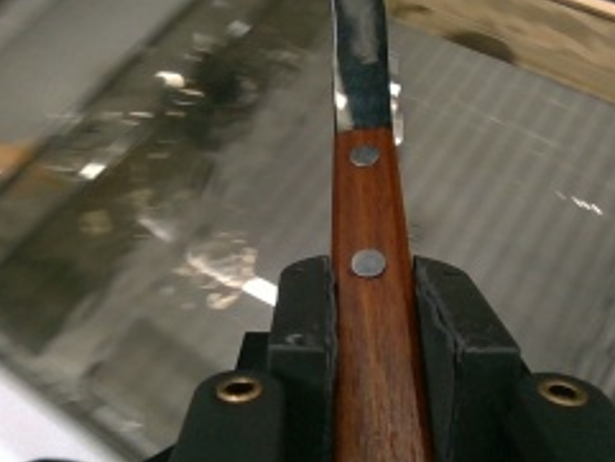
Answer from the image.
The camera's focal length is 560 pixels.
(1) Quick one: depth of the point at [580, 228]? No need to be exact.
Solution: 232 millimeters
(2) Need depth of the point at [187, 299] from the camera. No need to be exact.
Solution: 225 millimeters
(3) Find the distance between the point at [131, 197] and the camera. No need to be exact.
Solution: 252 millimeters
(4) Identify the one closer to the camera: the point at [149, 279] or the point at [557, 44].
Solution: the point at [149, 279]
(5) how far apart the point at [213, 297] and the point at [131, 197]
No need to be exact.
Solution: 64 millimeters
